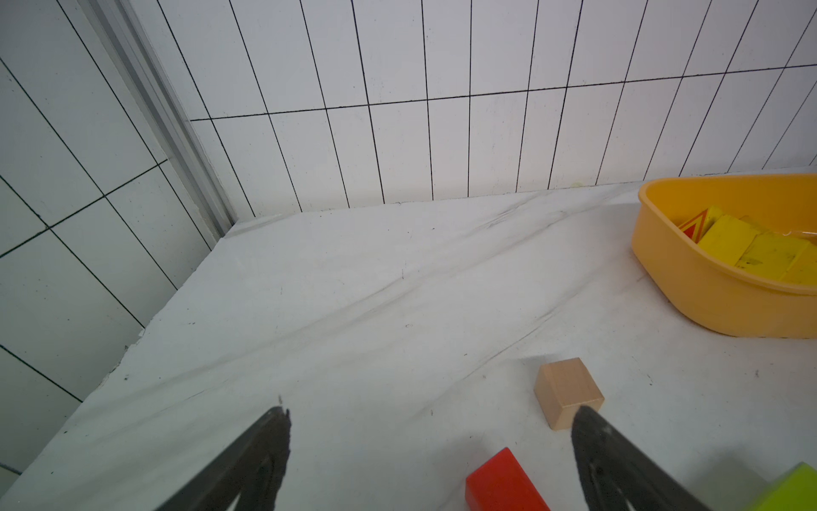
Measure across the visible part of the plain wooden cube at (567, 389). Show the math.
Actual size ≈ 3.8 cm
Endpoints: (540, 406), (590, 375)
Apparent size = √((590 − 540)² + (406 − 375)²) = 59 px
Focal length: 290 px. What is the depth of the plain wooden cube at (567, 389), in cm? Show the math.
Depth = focal length × actual size / apparent size = 290 × 3.8 / 59 = 18.7 cm
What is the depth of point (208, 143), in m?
0.396
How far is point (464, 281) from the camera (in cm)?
29.9
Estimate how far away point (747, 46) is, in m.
0.362
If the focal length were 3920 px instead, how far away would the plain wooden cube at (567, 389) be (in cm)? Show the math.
Depth = focal length × actual size / apparent size = 3920 × 3.8 / 59 = 252.5 cm
